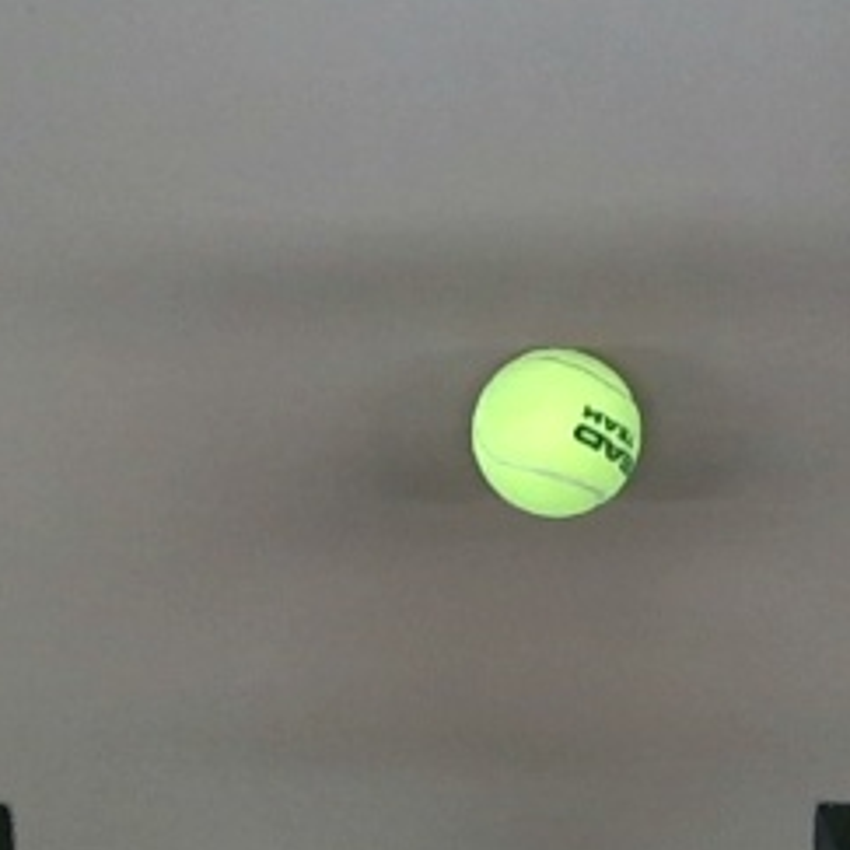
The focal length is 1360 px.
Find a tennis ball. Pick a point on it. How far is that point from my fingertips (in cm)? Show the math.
Where the fingertips would meet: pixel (419, 832), depth: about 16.4 cm
Tennis ball: pixel (561, 435), depth: about 47.5 cm
Ahead = object depth - fingertip depth = 47.5 - 16.4 = 31.1 cm
Right of the fingertips: about 3.0 cm
Down from the fingertips: about -2.2 cm
Straight-line distance = sqrt(ahead^2 + right^2 + down^2) = sqrt(31.1^2 + 3.0^2 + (-2.2)^2) = 31.3 cm
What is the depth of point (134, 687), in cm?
57.6
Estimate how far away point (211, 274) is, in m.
0.523
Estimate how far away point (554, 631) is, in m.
0.560
